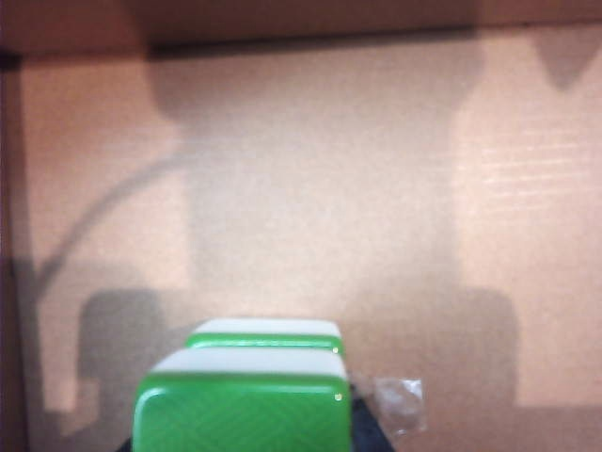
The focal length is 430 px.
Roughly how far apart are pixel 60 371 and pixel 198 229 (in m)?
0.047

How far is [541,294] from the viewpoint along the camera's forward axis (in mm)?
104

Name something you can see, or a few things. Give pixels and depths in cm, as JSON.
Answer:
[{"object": "box floor", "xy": [310, 207], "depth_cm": 10.4}, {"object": "green tiles", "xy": [245, 410], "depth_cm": 5.9}]

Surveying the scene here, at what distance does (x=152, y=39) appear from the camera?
0.099 m

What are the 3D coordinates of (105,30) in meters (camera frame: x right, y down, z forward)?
(-0.045, -0.044, 0.095)

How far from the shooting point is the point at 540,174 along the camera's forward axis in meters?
0.105

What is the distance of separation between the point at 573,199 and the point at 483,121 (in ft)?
0.096

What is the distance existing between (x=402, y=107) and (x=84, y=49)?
0.078 metres

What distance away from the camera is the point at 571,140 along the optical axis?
0.345ft

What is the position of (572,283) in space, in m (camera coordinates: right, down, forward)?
(0.064, 0.014, 0.104)

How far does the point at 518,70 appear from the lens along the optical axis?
0.105 m

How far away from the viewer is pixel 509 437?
103mm

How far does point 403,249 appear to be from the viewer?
104 millimetres

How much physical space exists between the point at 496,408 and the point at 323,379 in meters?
0.064

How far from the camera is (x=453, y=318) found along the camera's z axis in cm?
10.4
